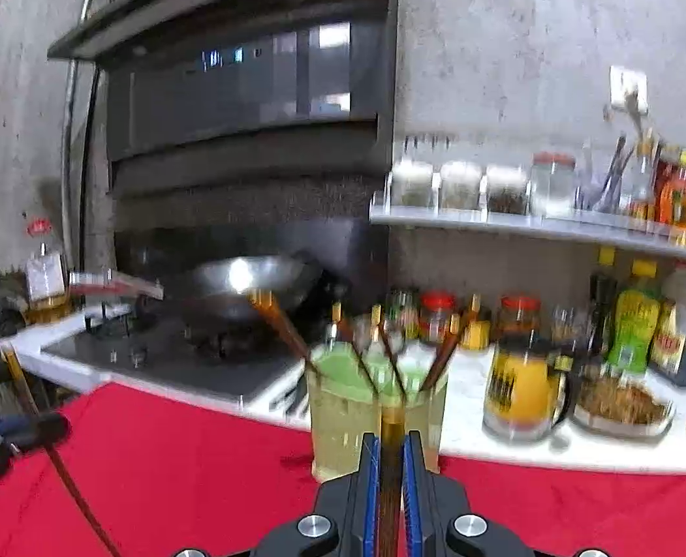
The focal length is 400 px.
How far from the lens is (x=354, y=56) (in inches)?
30.70

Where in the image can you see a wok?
(247, 287)

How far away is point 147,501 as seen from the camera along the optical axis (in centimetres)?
36.5

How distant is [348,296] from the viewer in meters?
0.944

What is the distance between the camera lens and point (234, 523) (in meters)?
0.343

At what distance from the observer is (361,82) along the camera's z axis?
789 mm

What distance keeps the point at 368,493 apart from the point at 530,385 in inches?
17.19

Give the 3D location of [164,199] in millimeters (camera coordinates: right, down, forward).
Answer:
(-523, -248, 1093)

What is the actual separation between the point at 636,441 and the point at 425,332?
474 mm

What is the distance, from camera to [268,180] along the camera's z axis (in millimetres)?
963

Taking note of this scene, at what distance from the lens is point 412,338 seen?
0.839m

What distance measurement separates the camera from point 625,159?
0.591 m

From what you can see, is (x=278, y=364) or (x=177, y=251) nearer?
(x=278, y=364)

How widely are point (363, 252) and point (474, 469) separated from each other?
22.71 inches

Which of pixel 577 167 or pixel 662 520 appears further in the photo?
pixel 577 167

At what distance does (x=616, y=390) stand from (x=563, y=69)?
65.6 cm

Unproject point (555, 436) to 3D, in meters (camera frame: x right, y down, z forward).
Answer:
(0.300, 0.216, 0.482)

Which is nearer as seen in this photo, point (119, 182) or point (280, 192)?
point (280, 192)

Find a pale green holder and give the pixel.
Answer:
(376, 419)
